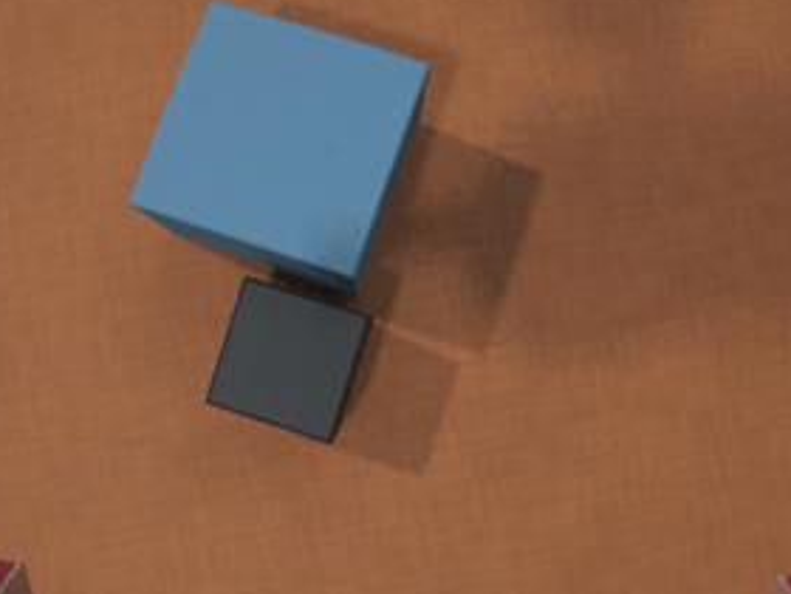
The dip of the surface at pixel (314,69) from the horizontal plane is 0°.
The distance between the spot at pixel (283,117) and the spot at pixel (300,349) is 2.8 inches.
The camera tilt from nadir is 5°.
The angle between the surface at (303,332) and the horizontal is 0°.
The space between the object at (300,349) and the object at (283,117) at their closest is 0.3 inches.
